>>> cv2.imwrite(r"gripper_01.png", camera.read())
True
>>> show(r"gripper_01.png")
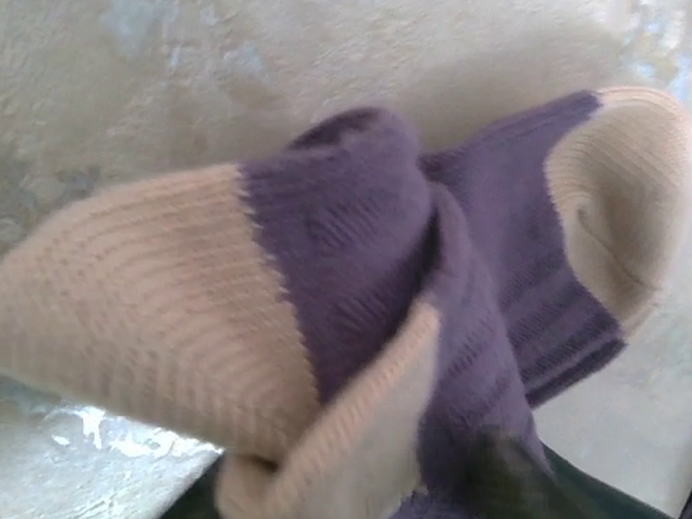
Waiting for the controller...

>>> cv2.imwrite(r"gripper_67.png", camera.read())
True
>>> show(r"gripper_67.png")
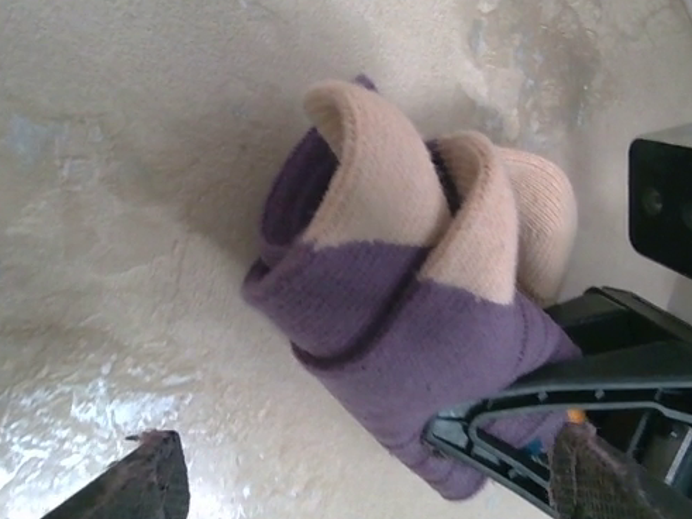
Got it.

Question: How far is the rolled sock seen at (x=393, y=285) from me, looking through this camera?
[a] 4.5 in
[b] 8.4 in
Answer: a

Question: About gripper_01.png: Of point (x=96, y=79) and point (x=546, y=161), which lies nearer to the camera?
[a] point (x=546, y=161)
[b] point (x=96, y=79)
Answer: b

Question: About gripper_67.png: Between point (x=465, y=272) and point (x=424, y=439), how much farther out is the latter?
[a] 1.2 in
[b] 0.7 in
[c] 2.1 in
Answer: a

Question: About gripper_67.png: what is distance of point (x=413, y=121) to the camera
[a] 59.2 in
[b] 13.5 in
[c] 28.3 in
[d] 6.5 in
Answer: d

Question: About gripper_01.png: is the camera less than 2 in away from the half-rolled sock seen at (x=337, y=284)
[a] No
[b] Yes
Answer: a

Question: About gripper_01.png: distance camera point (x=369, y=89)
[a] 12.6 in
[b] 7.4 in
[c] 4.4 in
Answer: c

